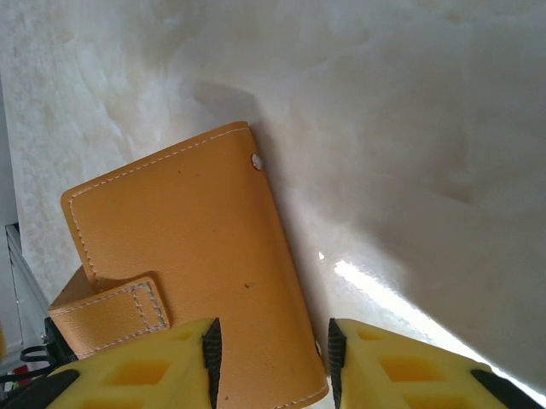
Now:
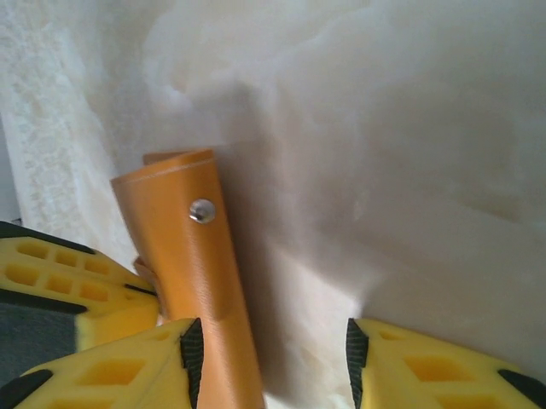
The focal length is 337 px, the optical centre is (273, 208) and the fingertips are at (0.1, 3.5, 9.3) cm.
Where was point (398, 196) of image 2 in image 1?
[387, 187]
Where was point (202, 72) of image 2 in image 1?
[223, 87]
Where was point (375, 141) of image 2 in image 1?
[369, 145]
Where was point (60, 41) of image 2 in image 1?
[82, 55]
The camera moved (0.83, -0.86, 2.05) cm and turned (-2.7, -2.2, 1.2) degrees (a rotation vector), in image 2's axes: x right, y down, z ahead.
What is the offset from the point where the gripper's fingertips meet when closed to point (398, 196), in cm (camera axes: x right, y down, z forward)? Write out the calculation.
Match in image 1: (387, 187)
Lens distortion: small
Corrected for the turn = (387, 187) rotated by (2.7, 2.2, -1.2) degrees = (401, 168)
Disparity in y = 168 - 196 = -28 px
Pixels from centre = 168 - 208 = -40 px
Depth = (focal length × move down - pixels from centre × move ahead) / disparity = (337 × (-0.86) - (-40) × 2.05) / (-28) = (-289.82 - (-82)) / (-28) = -207.82 / (-28) = 7.4 cm
Right of the camera = (x - centre x) × depth / focal length = (398 - 273) × 7.4 / 337 = 2.7 cm
Down from the camera = (y - centre y) × depth / focal length = (196 - 208) × 7.4 / 337 = -0.3 cm
From the fingertips = (right, down, depth) - fingertips = (2.7, -0.3, 7.4) - (0.1, 3.5, 9.3) = (2.6, -3.8, -1.9) cm
Is that point where the fingertips would close? no
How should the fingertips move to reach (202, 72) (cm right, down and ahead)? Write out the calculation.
Match in image 1: (223, 87)
Lens distortion: small
Corrected for the turn = (223, 87) rotated by (2.7, 2.2, -1.2) degrees = (233, 70)
Disparity in x = 233 - 202 = 31 px
Pixels from centre = 233 - 273 = -40 px
Depth = (focal length × move right - pixels from centre × move ahead) / disparity = (337 × 0.83 - (-40) × 2.05) / 31 = (279.71 - (-82)) / 31 = 361.71 / 31 = 11.7 cm
Right of the camera = (x - centre x) × depth / focal length = (202 - 273) × 11.7 / 337 = -2.5 cm
Down from the camera = (y - centre y) × depth / focal length = (72 - 208) × 11.7 / 337 = -4.7 cm
From the fingertips = (right, down, depth) - fingertips = (-2.5, -4.7, 11.7) - (0.1, 3.5, 9.3) = (-2.6, -8.2, 2.4) cm
Is that point where the fingertips would close? no
